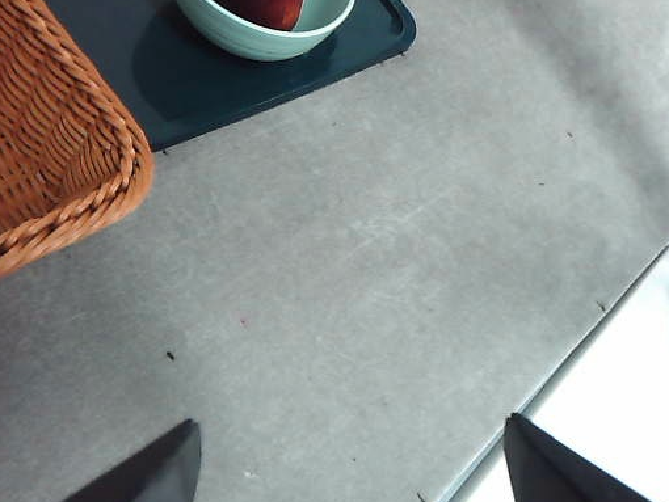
the bowl at pixel <276, 46> depth estimate (centimetres):
35
sideways offset of the red-yellow apple at pixel <268, 0> from fingertips (centimetres):
left: 5
the red-yellow apple at pixel <268, 0> offset above or below gripper aim (wrist camera) (centimetres):
up: 11
